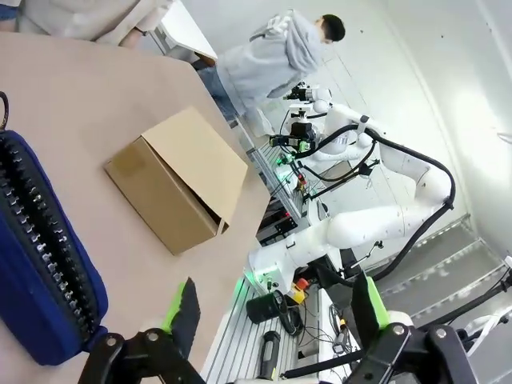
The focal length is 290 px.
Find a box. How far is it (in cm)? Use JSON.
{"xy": [180, 175], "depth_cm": 39.4}
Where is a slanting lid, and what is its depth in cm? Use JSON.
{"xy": [186, 142], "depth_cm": 46.4}
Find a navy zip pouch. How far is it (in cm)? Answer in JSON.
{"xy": [54, 303], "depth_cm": 15.7}
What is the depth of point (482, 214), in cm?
292.7
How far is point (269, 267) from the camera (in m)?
0.943
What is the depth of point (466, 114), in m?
2.320
